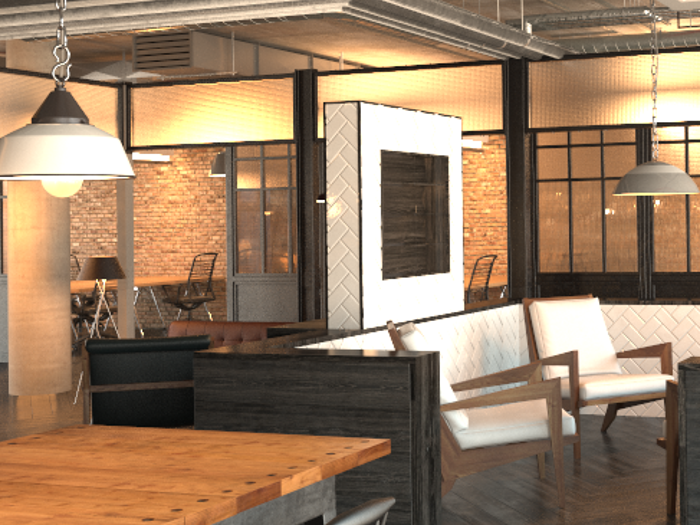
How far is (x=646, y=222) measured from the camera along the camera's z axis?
398 inches

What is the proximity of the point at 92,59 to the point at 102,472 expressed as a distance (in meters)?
9.83

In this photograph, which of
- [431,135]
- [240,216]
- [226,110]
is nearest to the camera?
[431,135]

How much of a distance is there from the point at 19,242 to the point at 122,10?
3997 mm

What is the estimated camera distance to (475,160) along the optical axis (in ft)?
49.2

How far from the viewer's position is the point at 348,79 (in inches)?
408

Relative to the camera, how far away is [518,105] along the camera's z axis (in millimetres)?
9563

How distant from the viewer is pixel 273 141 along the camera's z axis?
1073 centimetres

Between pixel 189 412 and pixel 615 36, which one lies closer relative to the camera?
pixel 189 412

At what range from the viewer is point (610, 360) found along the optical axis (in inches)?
302

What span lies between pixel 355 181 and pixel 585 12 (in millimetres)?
2698

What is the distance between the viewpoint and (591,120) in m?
9.26

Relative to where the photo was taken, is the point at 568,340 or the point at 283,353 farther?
the point at 568,340

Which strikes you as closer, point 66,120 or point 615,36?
point 66,120

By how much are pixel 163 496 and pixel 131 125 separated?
8849mm

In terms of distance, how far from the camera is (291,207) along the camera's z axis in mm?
11946

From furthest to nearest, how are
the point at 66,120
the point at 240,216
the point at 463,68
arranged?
1. the point at 240,216
2. the point at 463,68
3. the point at 66,120

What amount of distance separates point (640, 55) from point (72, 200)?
11.1m

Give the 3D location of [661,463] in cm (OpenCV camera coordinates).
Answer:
(180, 117, 675)

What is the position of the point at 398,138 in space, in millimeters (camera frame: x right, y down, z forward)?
(307, -741, 7214)

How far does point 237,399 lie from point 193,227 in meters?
11.5

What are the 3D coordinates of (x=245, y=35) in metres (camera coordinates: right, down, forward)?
(-0.89, -2.02, 10.91)

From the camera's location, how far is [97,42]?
450 inches
